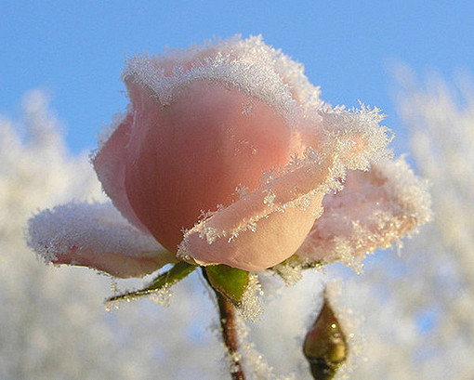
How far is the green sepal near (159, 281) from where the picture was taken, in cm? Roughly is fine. 16 centimeters
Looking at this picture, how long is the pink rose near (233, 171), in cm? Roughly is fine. 7 centimeters
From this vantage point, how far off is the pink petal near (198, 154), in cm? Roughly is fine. 14 centimeters
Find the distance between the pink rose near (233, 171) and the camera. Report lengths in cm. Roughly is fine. 14 centimeters
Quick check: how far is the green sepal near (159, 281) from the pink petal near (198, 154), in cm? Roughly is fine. 3 centimeters
